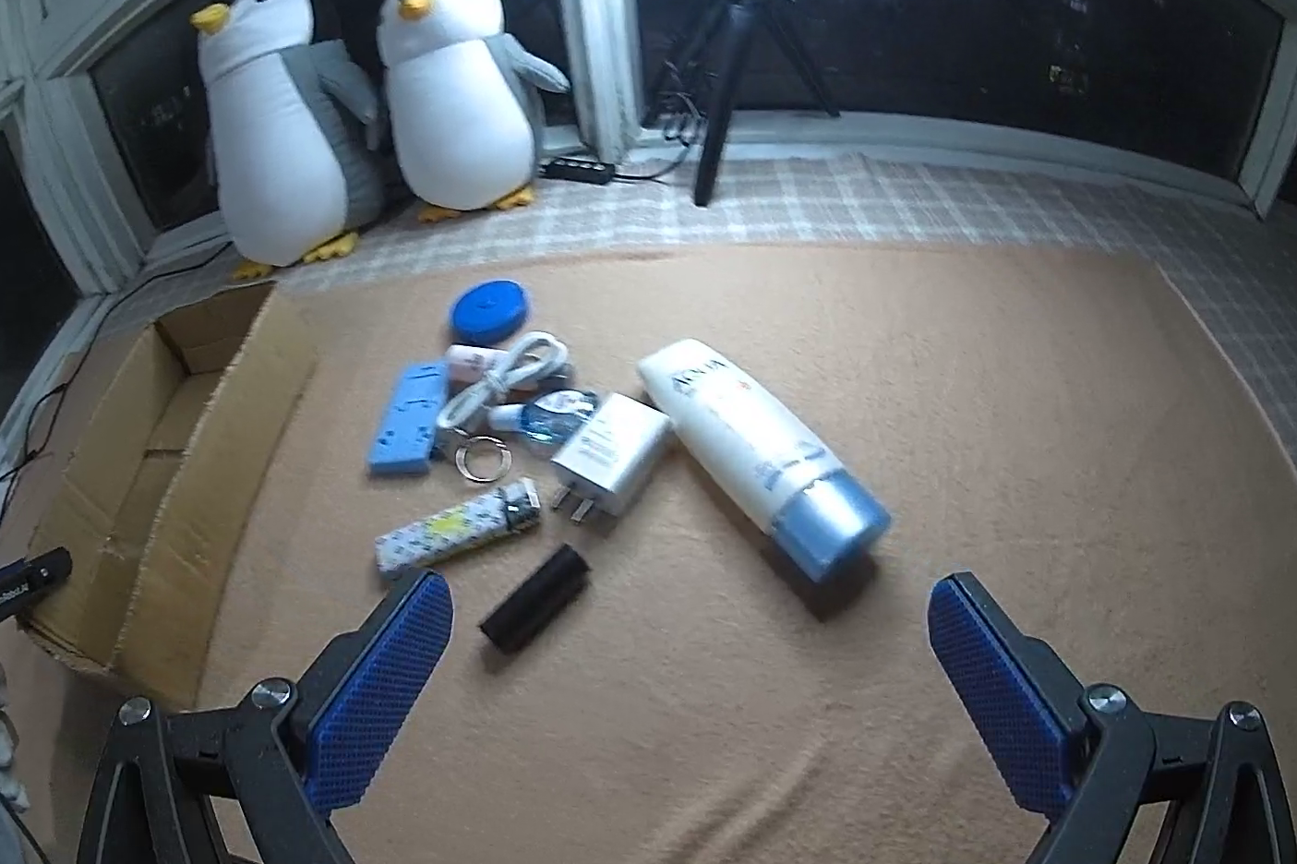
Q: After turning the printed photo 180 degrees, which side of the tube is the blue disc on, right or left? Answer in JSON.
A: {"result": "right"}
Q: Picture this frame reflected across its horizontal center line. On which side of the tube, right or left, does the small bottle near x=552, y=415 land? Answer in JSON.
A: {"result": "left"}
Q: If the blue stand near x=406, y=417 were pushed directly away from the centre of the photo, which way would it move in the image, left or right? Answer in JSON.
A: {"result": "left"}
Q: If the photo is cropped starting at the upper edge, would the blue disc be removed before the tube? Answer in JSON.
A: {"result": "yes"}
